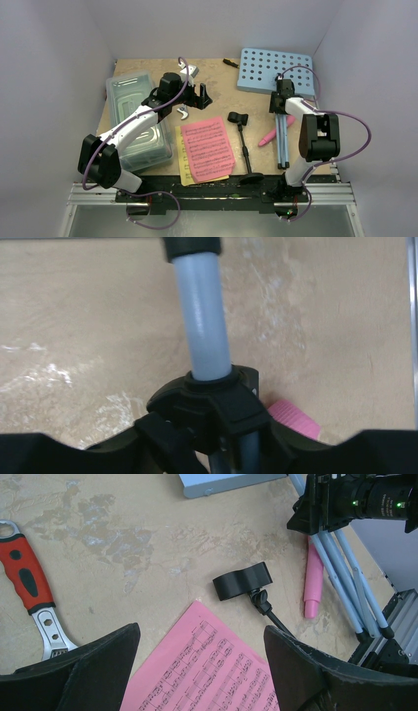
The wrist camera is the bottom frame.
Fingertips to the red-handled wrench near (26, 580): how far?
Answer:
roughly 26.2 cm
